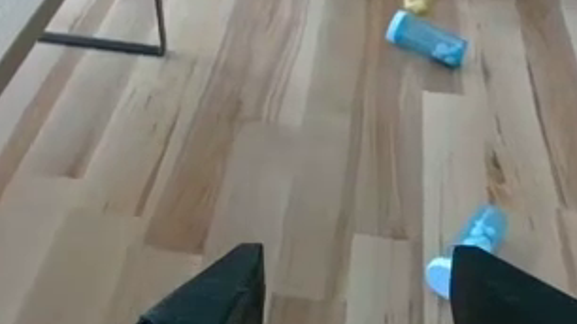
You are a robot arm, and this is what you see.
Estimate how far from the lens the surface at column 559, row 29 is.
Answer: 53.6cm.
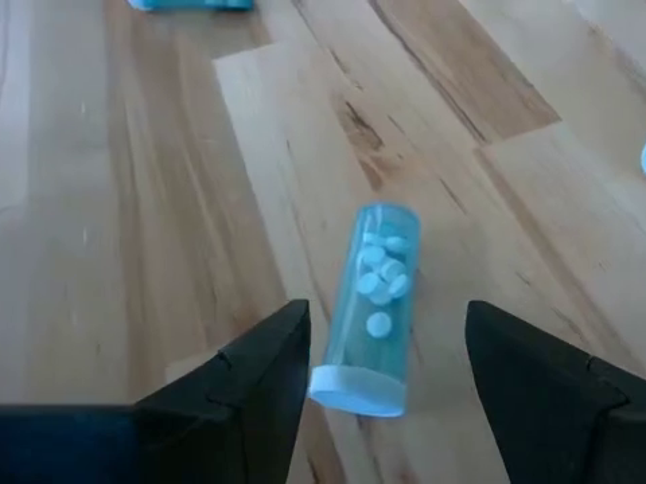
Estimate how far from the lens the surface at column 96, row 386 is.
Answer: 14.3cm.
